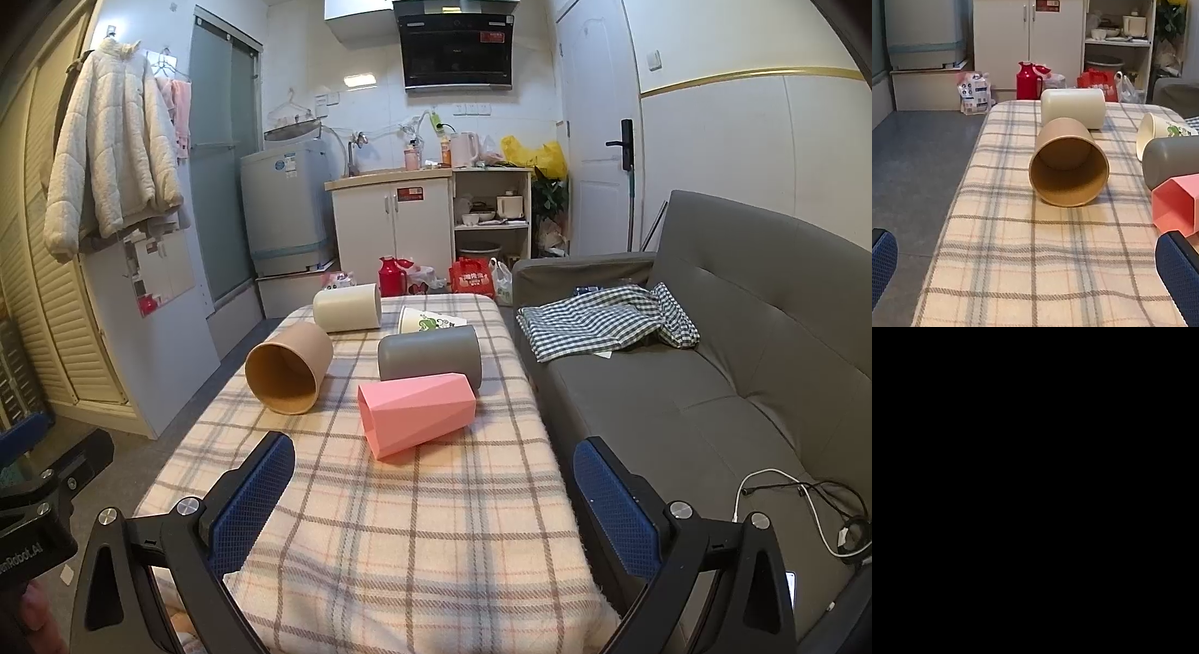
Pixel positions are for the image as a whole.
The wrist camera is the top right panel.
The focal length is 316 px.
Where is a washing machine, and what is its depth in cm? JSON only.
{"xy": [924, 11], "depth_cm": 175.8}
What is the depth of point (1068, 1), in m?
1.810
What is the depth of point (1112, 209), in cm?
35.1
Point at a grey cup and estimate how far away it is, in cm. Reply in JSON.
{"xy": [1185, 155], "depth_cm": 34.9}
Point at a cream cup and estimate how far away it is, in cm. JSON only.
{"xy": [1073, 109], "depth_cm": 50.9}
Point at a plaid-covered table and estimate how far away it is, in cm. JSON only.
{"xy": [1037, 278], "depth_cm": 26.1}
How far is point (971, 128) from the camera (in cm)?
179.1
